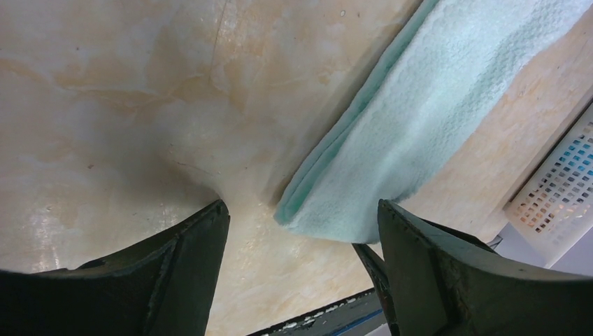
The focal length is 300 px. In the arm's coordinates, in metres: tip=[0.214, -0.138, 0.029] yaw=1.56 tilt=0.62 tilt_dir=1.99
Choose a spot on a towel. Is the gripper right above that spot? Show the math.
Towel: at (462, 48)
Where the gripper would land: (277, 181)
Gap right in the picture: about 0.114 m
Gap up in the picture: about 0.058 m
Picture right, in the arm's axes = (cos(yaw), sin(yaw)) = (cos(1.56), sin(1.56)) = (0.011, 1.000)
Picture up, in the arm's axes = (-sin(yaw), cos(yaw)) = (-1.000, 0.011)
Move = gap right * picture right + gap up * picture up = 0.114 * (0.011, 1.000) + 0.058 * (-1.000, 0.011) = (-0.057, 0.115) m
Goal = tip + move = (0.214, -0.138) + (-0.057, 0.115) = (0.157, -0.023) m
Length of the move = sqrt((-0.057)^2 + 0.115^2) = 0.128 m
Lined up (within 0.02 m)? 0.128 >= 0.02, so no
